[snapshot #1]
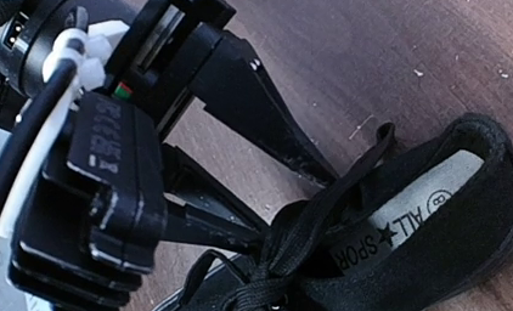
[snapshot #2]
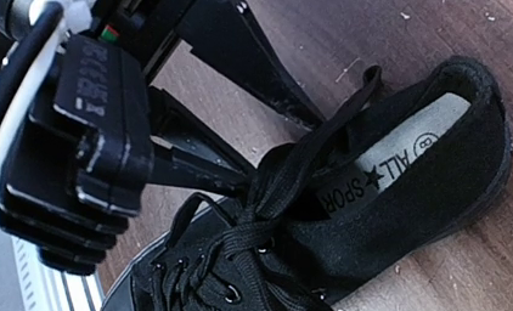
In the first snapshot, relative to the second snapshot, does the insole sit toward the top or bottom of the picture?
bottom
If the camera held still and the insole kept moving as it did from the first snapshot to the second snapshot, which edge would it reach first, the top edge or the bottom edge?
the top edge
